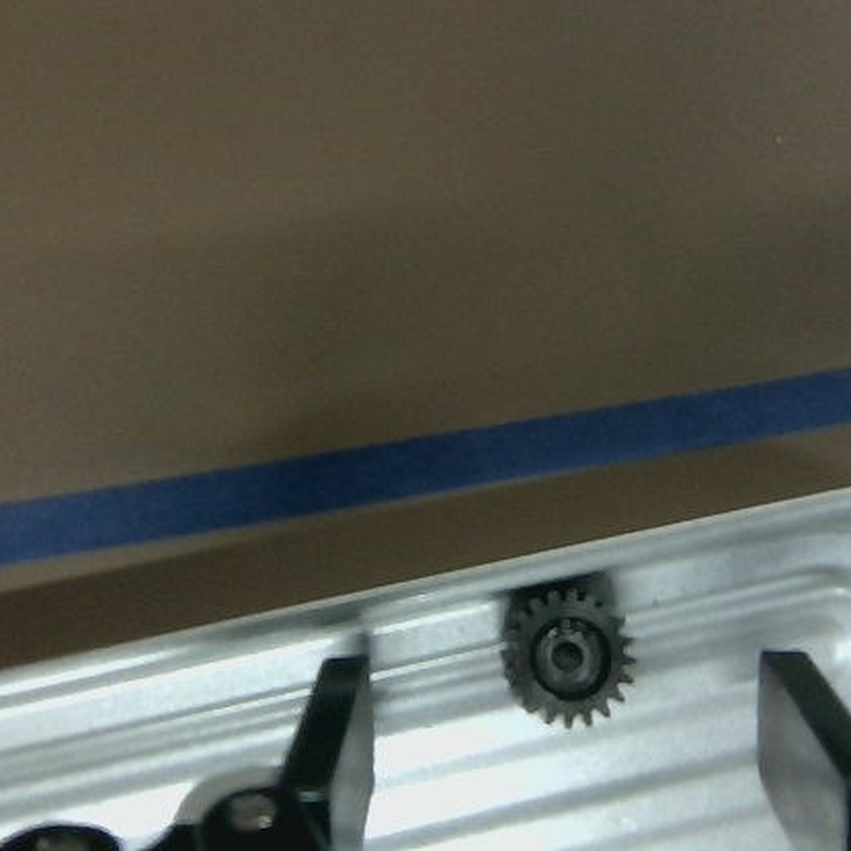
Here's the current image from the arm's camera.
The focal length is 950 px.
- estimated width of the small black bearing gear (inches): 0.8
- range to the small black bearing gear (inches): 6.1
